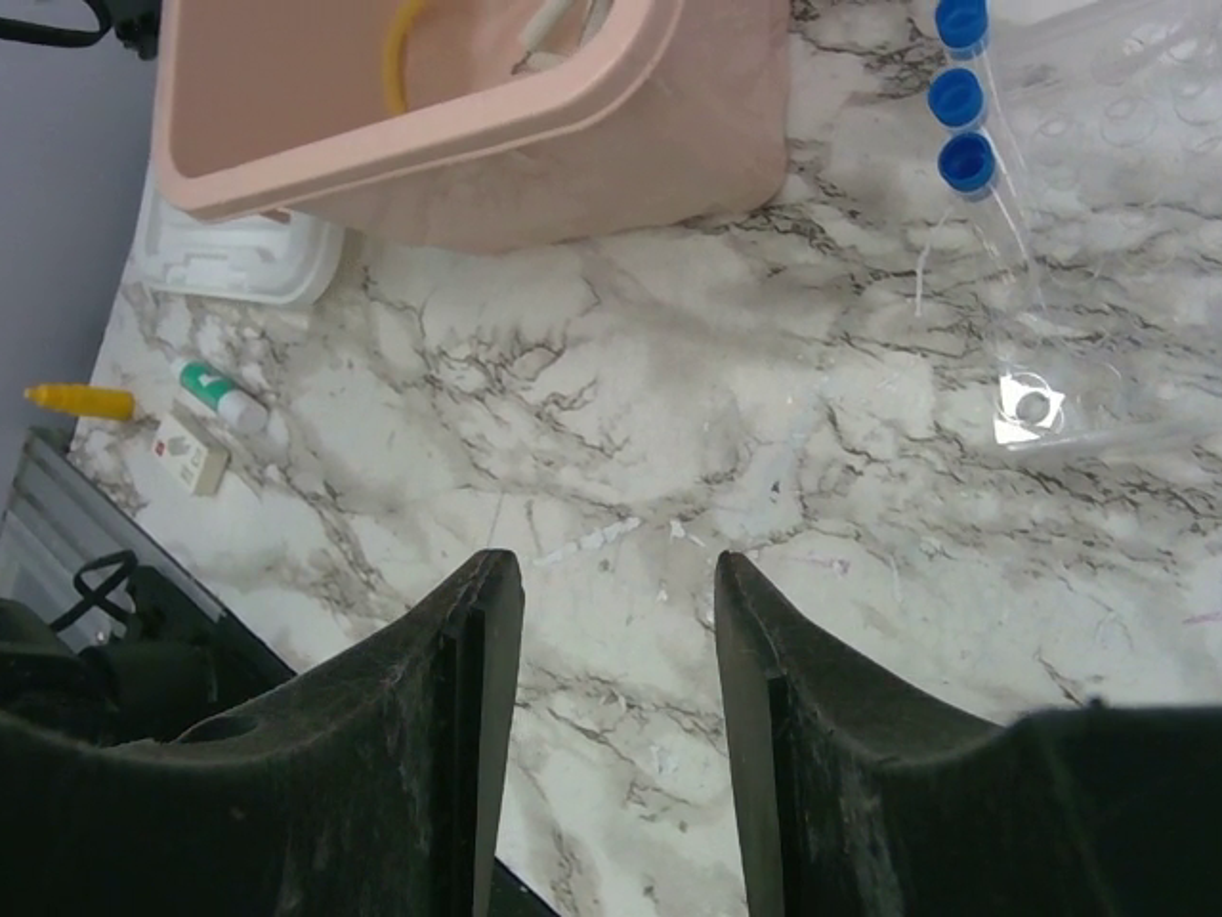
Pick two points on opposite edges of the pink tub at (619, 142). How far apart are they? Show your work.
Actual span ≈ 22.6 cm
Edge pixels: (155, 126), (781, 126)
Apparent span = 781 − 155 = 626 px
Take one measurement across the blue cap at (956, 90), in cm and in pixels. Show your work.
Actual span ≈ 1.5 cm
Edge pixels: (956, 67), (956, 128)
Apparent span = 128 − 67 = 61 px
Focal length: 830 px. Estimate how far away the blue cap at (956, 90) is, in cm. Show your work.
Depth = focal length × actual span / apparent span = 830 × 1.5 / 61 = 20.4 cm
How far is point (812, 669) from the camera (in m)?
0.089
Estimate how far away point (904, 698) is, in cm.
8.1
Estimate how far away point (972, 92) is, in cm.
21.1
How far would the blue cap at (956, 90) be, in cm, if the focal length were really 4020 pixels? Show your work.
Depth = focal length × actual span / apparent span = 4020 × 1.5 / 61 = 98.9 cm
